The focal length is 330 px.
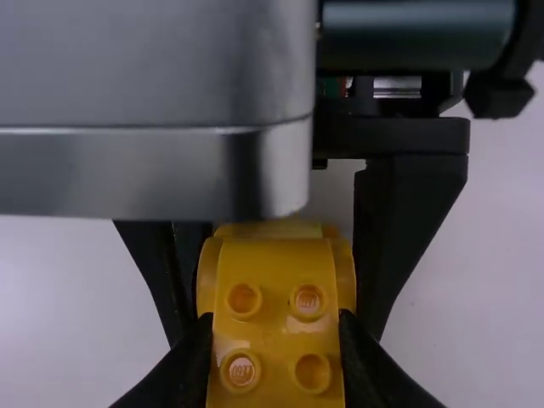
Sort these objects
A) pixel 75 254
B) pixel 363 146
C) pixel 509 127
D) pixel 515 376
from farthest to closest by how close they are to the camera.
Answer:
pixel 509 127 → pixel 75 254 → pixel 515 376 → pixel 363 146

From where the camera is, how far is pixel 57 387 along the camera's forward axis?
12.4 centimetres

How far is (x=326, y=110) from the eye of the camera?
0.078 meters

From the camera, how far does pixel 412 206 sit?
0.267 ft

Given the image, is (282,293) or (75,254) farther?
(75,254)

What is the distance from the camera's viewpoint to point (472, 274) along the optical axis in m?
0.141

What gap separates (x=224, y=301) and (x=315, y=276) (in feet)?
0.079

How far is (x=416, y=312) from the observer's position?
5.28 inches

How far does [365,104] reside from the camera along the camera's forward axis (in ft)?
0.259

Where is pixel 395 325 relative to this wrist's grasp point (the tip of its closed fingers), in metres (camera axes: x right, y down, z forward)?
(0.048, 0.012, 0.037)

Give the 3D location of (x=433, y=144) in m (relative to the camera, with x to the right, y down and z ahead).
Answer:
(0.037, -0.015, 0.076)

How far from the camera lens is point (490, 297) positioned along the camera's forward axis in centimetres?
13.6

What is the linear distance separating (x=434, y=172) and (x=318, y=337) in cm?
4.8

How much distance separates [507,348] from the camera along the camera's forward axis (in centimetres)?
12.7

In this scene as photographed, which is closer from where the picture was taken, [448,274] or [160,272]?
[160,272]

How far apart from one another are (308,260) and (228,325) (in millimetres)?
26

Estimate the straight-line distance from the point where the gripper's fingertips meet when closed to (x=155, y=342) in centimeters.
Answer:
6.2

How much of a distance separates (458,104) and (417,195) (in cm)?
13.2

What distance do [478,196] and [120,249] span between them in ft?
0.551

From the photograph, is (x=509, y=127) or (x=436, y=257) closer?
(x=436, y=257)

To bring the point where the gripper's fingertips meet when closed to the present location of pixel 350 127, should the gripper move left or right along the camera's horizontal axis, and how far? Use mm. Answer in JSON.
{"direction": "right", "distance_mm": 17}

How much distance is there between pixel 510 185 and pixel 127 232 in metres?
0.170

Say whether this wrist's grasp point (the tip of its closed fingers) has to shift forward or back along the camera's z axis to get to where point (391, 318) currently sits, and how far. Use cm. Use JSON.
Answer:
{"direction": "forward", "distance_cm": 3.8}

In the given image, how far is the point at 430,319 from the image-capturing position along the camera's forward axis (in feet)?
0.436

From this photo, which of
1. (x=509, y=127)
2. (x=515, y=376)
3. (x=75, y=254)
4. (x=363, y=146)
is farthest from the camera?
(x=509, y=127)

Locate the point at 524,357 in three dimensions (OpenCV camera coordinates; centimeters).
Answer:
(9.6, 5.7, 12.6)

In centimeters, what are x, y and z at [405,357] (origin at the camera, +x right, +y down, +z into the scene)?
(5.1, 5.7, 12.7)
